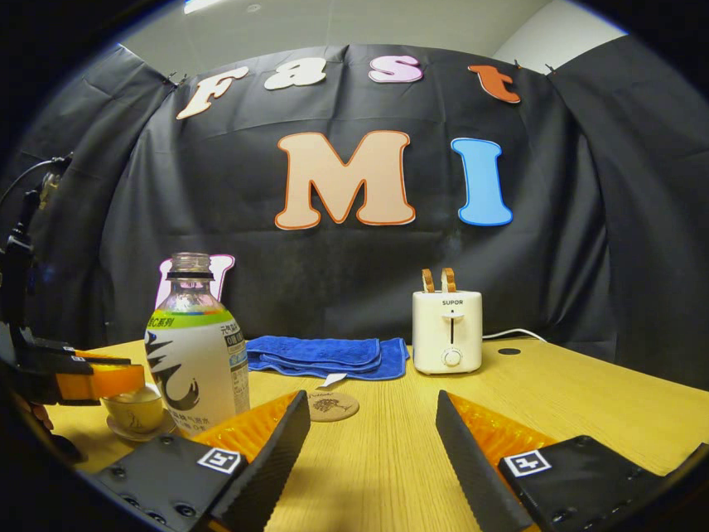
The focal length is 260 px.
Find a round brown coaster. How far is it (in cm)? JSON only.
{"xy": [332, 407], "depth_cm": 34.1}
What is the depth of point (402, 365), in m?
0.512
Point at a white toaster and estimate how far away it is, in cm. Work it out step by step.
Position in the image: (448, 331)
Edge pixels: (412, 332), (481, 332)
Span in the image = 481 - 412 = 69 px
True span: about 12.6 cm
Depth = focal length * true span / span in the image = 260 * 12.6 / 69 = 47.5 cm
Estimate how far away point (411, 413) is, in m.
0.329
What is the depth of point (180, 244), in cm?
68.0
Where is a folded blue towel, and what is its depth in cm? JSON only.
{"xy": [322, 355], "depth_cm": 53.0}
